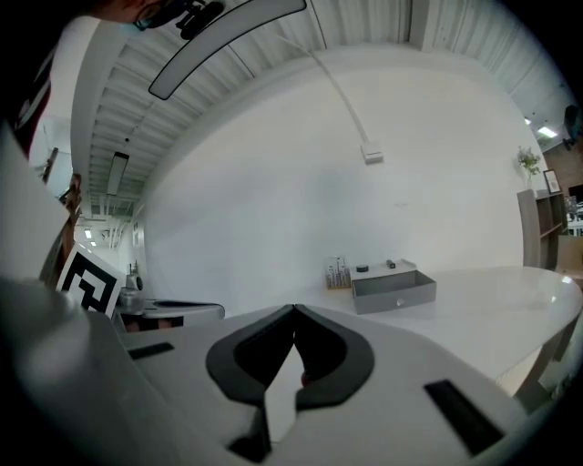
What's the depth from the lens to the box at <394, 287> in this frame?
approximately 0.408 m
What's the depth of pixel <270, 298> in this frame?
approximately 0.722 m
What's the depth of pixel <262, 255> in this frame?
approximately 0.742 m
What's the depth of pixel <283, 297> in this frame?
approximately 0.630 m
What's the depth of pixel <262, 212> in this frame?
approximately 0.746 m
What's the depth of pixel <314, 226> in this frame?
approximately 0.644 m
